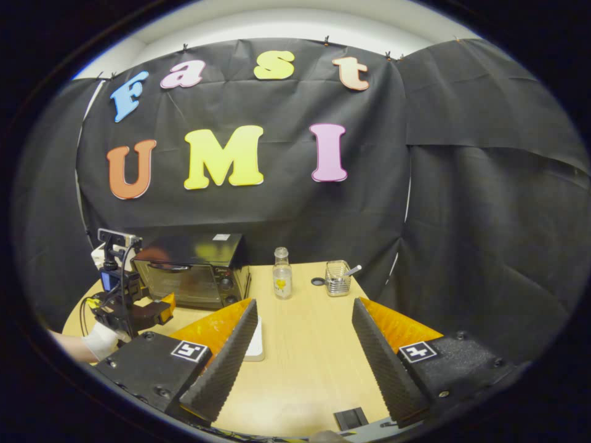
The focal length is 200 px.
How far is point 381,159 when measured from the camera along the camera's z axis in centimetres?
81.9

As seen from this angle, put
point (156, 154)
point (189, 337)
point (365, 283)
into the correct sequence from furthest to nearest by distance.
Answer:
point (365, 283)
point (156, 154)
point (189, 337)

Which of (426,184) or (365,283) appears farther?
(365,283)

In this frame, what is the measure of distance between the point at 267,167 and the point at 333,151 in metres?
0.29

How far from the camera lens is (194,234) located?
2.161 feet

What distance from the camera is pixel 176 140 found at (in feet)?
2.27

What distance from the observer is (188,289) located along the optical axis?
18.62 inches

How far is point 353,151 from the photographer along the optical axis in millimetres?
795

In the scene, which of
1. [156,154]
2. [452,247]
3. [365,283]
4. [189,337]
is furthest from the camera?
[365,283]

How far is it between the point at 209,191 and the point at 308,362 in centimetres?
78.7

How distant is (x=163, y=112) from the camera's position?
630 mm

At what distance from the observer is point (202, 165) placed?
0.76 m

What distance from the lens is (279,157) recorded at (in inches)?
31.05

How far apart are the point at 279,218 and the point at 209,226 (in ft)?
1.05

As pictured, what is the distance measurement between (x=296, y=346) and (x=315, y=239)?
57.7 cm

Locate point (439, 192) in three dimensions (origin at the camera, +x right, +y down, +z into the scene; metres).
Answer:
(0.605, -0.143, 0.665)

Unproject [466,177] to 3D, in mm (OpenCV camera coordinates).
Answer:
(636, -195, 513)

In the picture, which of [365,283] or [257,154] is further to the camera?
[365,283]

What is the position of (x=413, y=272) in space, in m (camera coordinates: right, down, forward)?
(0.589, 0.286, 0.831)

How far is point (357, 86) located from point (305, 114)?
327mm

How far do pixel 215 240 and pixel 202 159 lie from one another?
0.42 m

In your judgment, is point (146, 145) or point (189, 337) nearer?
point (189, 337)

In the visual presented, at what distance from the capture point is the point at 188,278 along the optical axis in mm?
460
